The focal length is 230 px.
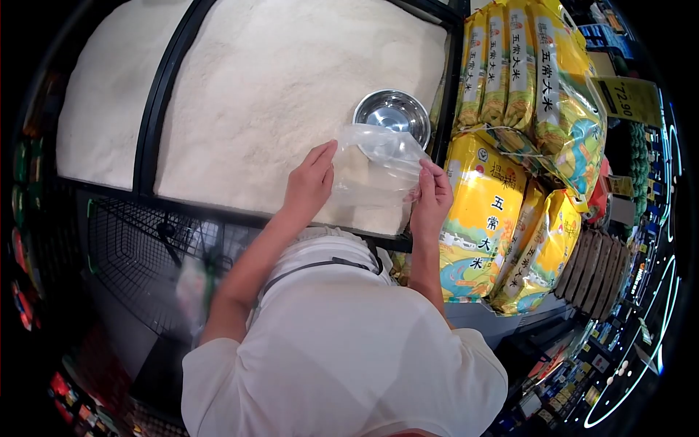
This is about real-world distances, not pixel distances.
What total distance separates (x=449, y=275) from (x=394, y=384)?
0.44 m

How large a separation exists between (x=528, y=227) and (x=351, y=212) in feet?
1.93

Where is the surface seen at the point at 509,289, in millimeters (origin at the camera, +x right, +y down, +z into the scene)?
(539, 209, 581)

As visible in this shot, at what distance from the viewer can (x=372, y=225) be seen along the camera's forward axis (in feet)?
2.12

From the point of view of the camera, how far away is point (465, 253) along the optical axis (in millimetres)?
532

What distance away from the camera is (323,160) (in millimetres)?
352

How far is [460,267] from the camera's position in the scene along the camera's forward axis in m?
0.54

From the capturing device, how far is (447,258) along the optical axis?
0.53 metres

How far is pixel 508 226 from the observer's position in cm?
54.4

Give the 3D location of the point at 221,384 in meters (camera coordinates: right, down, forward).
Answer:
(-0.117, 0.146, 0.145)

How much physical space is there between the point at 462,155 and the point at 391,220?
0.28 m

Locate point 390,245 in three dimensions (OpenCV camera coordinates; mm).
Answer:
(113, 48, 584)

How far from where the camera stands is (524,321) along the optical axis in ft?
7.76

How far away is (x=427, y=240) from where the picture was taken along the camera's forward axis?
1.182 ft

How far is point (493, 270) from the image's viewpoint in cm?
57.7
